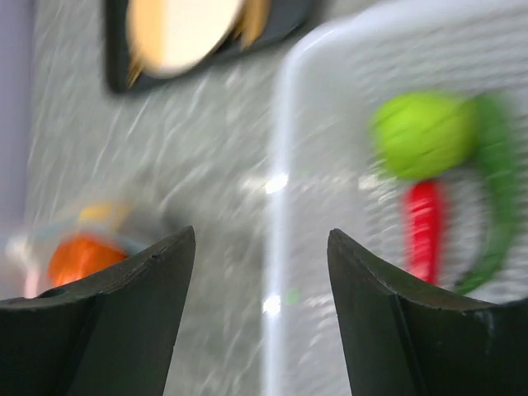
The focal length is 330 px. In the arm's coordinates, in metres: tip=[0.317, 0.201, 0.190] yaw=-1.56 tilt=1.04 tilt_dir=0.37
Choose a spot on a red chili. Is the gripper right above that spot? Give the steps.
Red chili: at (424, 205)
Where the gripper would land: (364, 226)
Error right in the picture ≈ 0.053 m
Error up in the picture ≈ 0.017 m
Picture right, in the arm's axes = (cos(yaw), sin(yaw)) = (cos(-1.56), sin(-1.56)) = (0.011, -1.000)
Picture up, in the arm's axes = (-sin(yaw), cos(yaw)) = (1.000, 0.011)
Move = error right · picture right + error up · picture up = 0.053 · (0.011, -1.000) + 0.017 · (1.000, 0.011) = (0.018, -0.053) m
Target = tip + move = (0.317, 0.201) + (0.018, -0.053) = (0.335, 0.148) m
Distance to move = √(0.018² + (-0.053)²) = 0.056 m
Lined up (within 0.02 m)? 0.056 ≥ 0.02, so no
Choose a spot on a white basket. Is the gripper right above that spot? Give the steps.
White basket: at (459, 45)
Where the gripper would land: (364, 226)
Error right in the picture ≈ 0.082 m
Error up in the picture ≈ 0.117 m
Picture right, in the arm's axes = (cos(yaw), sin(yaw)) = (cos(-1.56), sin(-1.56)) = (0.011, -1.000)
Picture up, in the arm's axes = (-sin(yaw), cos(yaw)) = (1.000, 0.011)
Move = error right · picture right + error up · picture up = 0.082 · (0.011, -1.000) + 0.117 · (1.000, 0.011) = (0.118, -0.081) m
Target = tip + move = (0.317, 0.201) + (0.118, -0.081) = (0.435, 0.120) m
Distance to move = √(0.118² + (-0.081)²) = 0.143 m
Lined up (within 0.02 m)? 0.143 ≥ 0.02, so no
